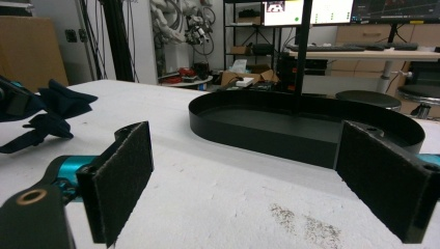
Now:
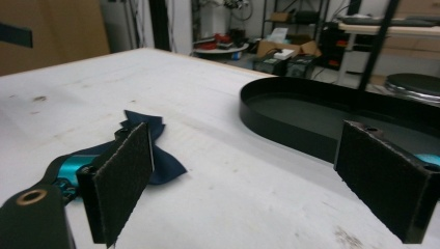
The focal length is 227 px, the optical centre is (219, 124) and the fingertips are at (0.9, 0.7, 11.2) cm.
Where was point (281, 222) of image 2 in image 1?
[222, 207]
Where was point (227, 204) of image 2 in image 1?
[171, 198]
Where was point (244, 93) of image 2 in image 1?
[194, 106]
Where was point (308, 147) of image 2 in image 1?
[254, 145]
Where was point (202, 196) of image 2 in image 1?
[147, 194]
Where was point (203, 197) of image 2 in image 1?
[148, 195]
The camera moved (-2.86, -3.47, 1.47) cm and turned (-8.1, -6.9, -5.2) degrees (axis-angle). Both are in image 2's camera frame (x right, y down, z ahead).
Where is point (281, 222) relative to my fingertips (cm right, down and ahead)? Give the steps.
Match in image 1: (222, 207)
Lens distortion: small
Without the rotation = (222, 207) rotated by (8.1, 6.9, 5.2) degrees = (243, 174)
Disparity in y = 174 - 222 = -48 px
Pixels from centre = 174 - 124 = 50 px
Depth = (focal length · move down - pixels from centre · move ahead) / disparity = (227 · (-3.47) - 50 · 1.47) / (-48) = (-787.69 - 73.5) / (-48) = -861.19 / (-48) = 17.9 cm
Right of the camera ≈ 5.0 cm
Down from the camera ≈ 7.9 cm
Offset = (right, down, depth) - fingertips = (5.0, 7.9, 17.9) - (0.9, 0.7, 11.2) = (4.1, 7.2, 6.7) cm
Would closing now pinch that exact spot? no
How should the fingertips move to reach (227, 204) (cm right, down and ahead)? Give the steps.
Match in image 1: (171, 198)
Lens distortion: small
Without the rotation = (171, 198) rotated by (8.1, 6.9, 5.2) degrees = (195, 160)
Disparity in y = 160 - 204 = -44 px
Pixels from centre = 160 - 124 = 36 px
Depth = (focal length · move down - pixels from centre · move ahead) / disparity = (227 · (-3.47) - 36 · 1.47) / (-44) = (-787.69 - 52.92) / (-44) = -840.61 / (-44) = 19.1 cm
Right of the camera = (x - centre x) · depth / focal length = (227 - 219) · 19.1 / 227 = 0.7 cm
Down from the camera = (y - centre y) · depth / focal length = (204 - 124) · 19.1 / 227 = 6.7 cm
Offset = (right, down, depth) - fingertips = (0.7, 6.7, 19.1) - (0.9, 0.7, 11.2) = (-0.2, 6.0, 7.9) cm
Would closing now pinch that exact spot? no
